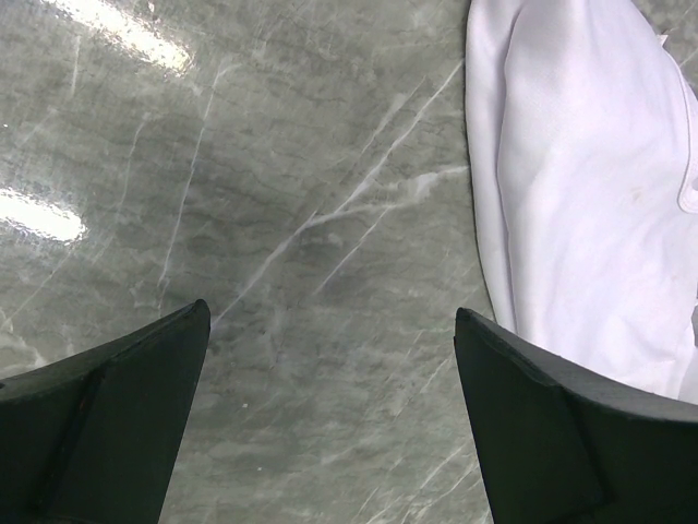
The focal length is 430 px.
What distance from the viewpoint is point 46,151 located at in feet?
0.512

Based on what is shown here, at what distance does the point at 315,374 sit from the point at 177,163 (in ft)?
0.423

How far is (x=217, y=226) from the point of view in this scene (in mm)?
189

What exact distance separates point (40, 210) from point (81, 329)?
52 mm

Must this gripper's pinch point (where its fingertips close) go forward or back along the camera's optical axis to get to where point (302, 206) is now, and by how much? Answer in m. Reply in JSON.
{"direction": "forward", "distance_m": 0.053}

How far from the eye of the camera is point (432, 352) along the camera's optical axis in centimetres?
26.4

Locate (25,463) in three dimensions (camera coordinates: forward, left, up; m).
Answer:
(0.066, 0.050, -0.031)

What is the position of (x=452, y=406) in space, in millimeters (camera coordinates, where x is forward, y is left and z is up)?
(286, -70, -95)

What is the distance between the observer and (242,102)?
0.583ft

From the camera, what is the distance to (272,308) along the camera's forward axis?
212 mm

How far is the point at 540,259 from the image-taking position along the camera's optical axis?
24.1cm

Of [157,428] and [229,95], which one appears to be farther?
[229,95]

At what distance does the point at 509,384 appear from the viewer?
98mm

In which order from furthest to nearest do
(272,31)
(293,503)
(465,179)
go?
1. (293,503)
2. (465,179)
3. (272,31)

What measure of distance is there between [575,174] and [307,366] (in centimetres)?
17.1

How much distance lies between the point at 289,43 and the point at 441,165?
0.097m

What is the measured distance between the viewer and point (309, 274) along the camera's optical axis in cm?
21.4

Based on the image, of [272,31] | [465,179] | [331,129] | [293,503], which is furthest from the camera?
[293,503]

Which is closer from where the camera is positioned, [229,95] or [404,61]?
[229,95]

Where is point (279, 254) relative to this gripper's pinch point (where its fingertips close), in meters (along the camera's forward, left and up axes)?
(0.056, 0.027, 0.022)

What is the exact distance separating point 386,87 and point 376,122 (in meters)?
0.016

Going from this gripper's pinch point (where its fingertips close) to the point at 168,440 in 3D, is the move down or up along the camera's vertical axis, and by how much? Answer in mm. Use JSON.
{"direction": "down", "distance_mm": 31}

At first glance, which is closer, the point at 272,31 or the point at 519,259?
the point at 272,31

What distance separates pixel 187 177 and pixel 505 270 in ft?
0.609

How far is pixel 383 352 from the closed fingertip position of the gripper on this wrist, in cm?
10.7

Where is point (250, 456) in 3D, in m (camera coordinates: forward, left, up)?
(0.233, 0.053, -0.105)

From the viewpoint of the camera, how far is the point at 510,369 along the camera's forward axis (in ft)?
0.320
